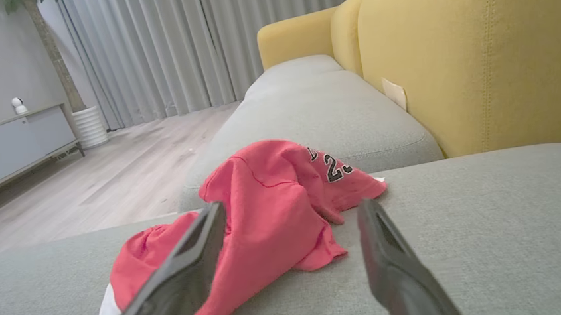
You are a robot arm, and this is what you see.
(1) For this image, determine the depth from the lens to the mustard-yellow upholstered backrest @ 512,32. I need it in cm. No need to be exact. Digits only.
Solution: 48
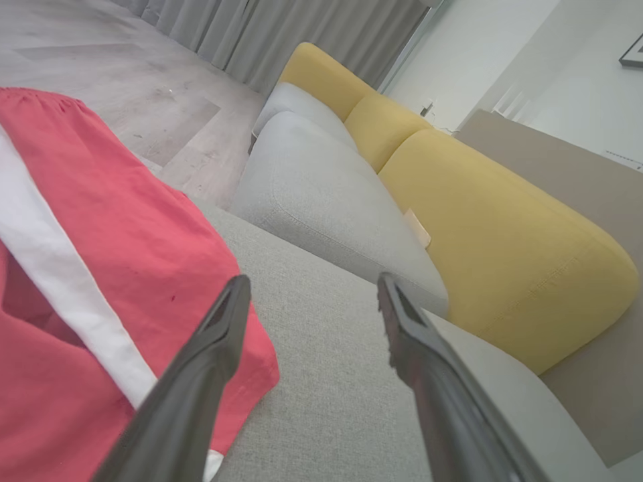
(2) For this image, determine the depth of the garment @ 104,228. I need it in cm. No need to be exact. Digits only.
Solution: 19
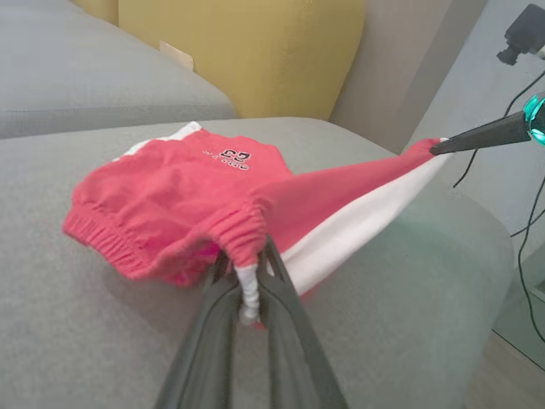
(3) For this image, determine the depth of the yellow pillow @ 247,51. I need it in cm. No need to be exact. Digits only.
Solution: 74
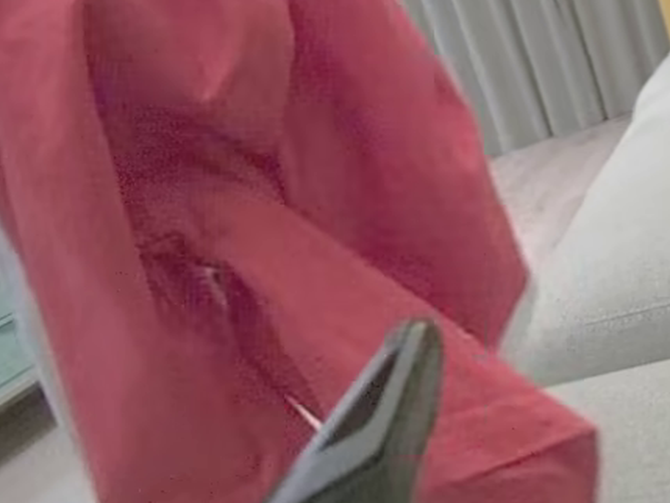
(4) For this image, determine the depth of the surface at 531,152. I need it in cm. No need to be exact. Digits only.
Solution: 370
